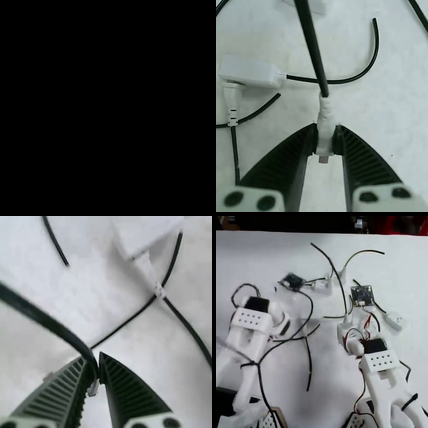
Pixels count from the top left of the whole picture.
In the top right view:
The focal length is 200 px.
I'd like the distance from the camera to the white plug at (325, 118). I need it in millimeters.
121
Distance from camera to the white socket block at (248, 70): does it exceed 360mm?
Nope.
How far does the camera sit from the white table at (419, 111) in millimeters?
174
